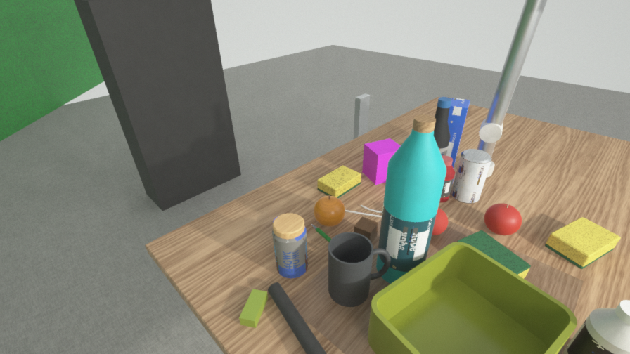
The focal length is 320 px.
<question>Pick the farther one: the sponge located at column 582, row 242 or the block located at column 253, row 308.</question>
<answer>sponge</answer>
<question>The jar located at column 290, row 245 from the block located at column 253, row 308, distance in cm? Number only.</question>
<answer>11.9</answer>
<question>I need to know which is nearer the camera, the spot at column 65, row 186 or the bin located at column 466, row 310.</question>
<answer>bin located at column 466, row 310</answer>
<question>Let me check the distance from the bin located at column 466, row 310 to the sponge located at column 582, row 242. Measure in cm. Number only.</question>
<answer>29.3</answer>
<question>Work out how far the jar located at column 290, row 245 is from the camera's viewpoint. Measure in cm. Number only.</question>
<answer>56.0</answer>
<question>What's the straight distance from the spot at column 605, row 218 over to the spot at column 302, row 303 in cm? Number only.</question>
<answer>72.2</answer>
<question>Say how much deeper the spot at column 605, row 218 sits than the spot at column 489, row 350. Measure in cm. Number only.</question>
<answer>25.2</answer>
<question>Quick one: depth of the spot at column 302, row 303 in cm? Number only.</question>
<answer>56.5</answer>
